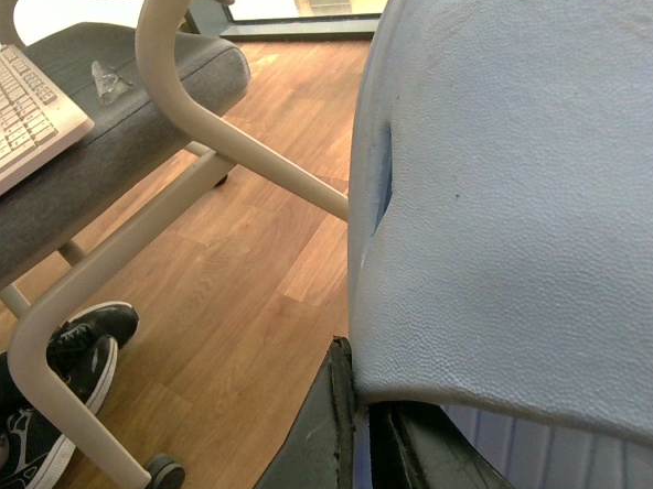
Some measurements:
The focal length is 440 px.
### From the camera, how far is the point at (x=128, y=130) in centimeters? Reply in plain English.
The distance between the lens and the point at (x=128, y=130) is 37.4 centimeters.

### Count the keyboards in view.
There is one keyboard.

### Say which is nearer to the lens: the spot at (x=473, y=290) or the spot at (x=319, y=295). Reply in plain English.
Of the spot at (x=473, y=290) and the spot at (x=319, y=295), the one in front from the camera's view is the spot at (x=473, y=290).

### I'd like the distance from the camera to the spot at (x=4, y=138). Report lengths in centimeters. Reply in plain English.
Measured from the camera, the spot at (x=4, y=138) is 36.8 centimeters away.

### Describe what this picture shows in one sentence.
A pale blue textured object fills the right side above dark gripper fingers, while on the left a grey padded chair with a light frame holds a keyboard and a small clear item, with black shoes below on a wood-look floor.

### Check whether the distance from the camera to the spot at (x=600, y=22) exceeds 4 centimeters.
Yes.

